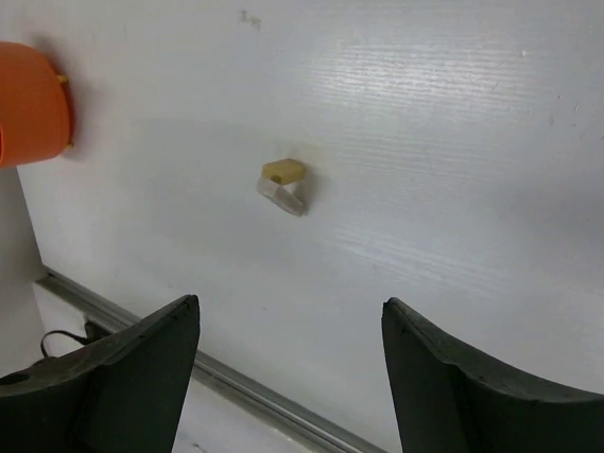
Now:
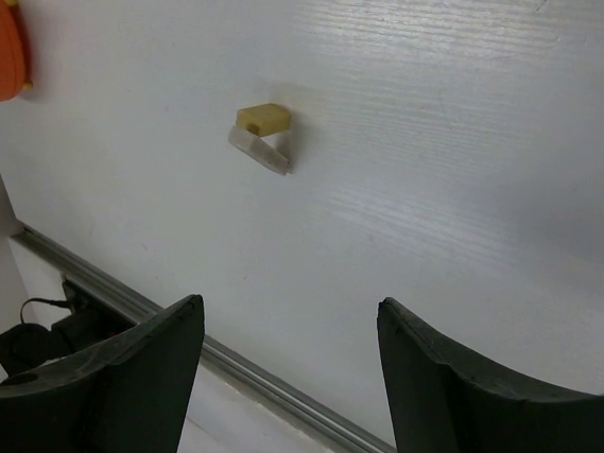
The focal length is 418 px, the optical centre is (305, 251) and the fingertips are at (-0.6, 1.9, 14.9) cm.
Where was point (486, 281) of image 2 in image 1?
[474, 300]
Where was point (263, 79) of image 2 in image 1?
[283, 140]
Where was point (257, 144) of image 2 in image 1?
[280, 192]
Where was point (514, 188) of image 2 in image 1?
[489, 221]
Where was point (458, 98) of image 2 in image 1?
[439, 152]
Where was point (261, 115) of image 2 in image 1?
[282, 168]
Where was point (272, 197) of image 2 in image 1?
[289, 236]
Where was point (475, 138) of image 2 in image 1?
[455, 183]
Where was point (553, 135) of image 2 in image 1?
[514, 179]
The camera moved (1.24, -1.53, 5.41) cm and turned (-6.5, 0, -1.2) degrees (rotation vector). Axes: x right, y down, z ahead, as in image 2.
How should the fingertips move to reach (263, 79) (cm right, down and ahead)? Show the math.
In image 1: (283, 140)
Lens distortion: small
With the camera's turn undone = (283, 140) rotated by (6.5, 0, 1.2) degrees = (285, 87)
Shift in x = 285 - 263 = 22 px
Pixels from centre = 285 - 305 = -20 px
Depth = (focal length × move right - pixels from centre × move ahead) / shift = (418 × 1.24 - (-20) × 5.41) / 22 = (518.32 - (-108.2)) / 22 = 626.52 / 22 = 28.5 cm
Right of the camera ≈ -2.9 cm
Down from the camera ≈ -11.9 cm
From the fingertips = (right, down, depth) - fingertips = (-2.9, -11.9, 28.5) - (-0.6, 1.9, 14.9) = (-2.3, -13.8, 13.6) cm
Between the fingers? no
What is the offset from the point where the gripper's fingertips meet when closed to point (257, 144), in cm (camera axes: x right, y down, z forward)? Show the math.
In image 1: (280, 192)
Lens distortion: small
With the camera's turn undone = (280, 192) rotated by (6.5, 0, 1.2) degrees = (281, 142)
Shift in x = 281 - 257 = 24 px
Pixels from centre = 281 - 305 = -24 px
Depth = (focal length × move right - pixels from centre × move ahead) / shift = (418 × 1.24 - (-24) × 5.41) / 24 = (518.32 - (-129.84)) / 24 = 648.16 / 24 = 27.0 cm
Right of the camera = (x - centre x) × depth / focal length = (257 - 305) × 27.0 / 418 = -3.1 cm
Down from the camera = (y - centre y) × depth / focal length = (144 - 251) × 27.0 / 418 = -6.9 cm
From the fingertips = (right, down, depth) - fingertips = (-3.1, -6.9, 27.0) - (-0.6, 1.9, 14.9) = (-2.5, -8.8, 12.1) cm
Between the fingers? no
